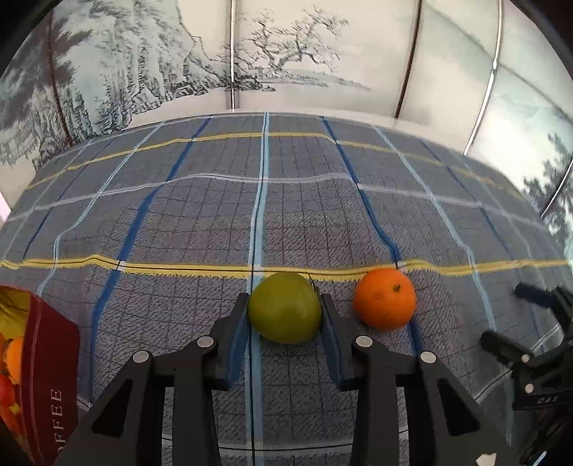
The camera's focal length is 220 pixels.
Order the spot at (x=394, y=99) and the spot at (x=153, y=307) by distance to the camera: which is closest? the spot at (x=153, y=307)
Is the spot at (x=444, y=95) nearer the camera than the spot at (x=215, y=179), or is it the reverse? the spot at (x=215, y=179)
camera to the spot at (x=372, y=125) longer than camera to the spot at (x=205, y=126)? yes
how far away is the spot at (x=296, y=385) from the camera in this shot approx. 0.099 meters
